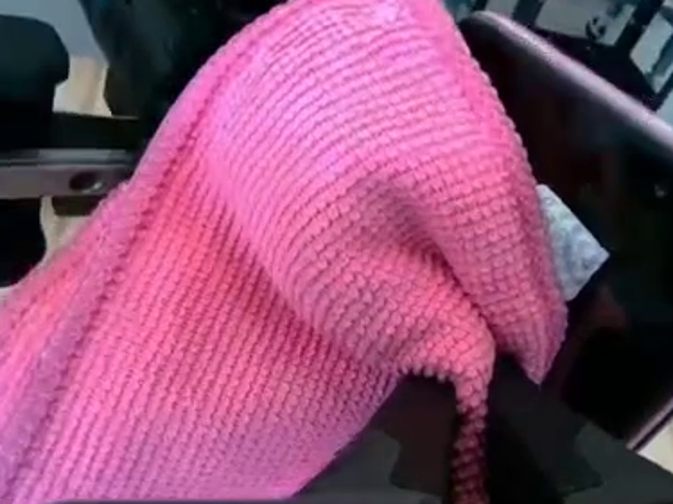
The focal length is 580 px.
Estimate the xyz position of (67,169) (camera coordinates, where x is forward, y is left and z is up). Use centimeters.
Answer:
(13.8, 5.9, 1.8)

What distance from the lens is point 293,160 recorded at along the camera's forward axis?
0.10 meters

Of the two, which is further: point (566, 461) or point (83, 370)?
point (83, 370)

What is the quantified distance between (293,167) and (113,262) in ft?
0.13

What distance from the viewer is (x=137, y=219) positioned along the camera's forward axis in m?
0.11

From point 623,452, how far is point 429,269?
4.3 centimetres

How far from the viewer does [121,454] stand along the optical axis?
0.358 ft

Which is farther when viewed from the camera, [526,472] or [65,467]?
[65,467]

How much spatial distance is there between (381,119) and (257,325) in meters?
0.04

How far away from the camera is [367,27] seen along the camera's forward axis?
0.323 feet

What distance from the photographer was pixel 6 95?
13.2 cm

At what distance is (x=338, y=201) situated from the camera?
0.10 m

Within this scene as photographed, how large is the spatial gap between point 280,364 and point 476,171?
50 mm

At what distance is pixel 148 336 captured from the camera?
11.1cm

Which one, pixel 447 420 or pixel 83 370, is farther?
pixel 83 370

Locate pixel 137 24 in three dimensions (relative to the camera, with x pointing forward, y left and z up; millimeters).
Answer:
(157, 50, 58)

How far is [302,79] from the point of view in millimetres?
100

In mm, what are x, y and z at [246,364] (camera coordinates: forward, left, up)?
(109, 16, -21)

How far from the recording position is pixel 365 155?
9.5 centimetres

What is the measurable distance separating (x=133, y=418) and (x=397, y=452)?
0.06 metres
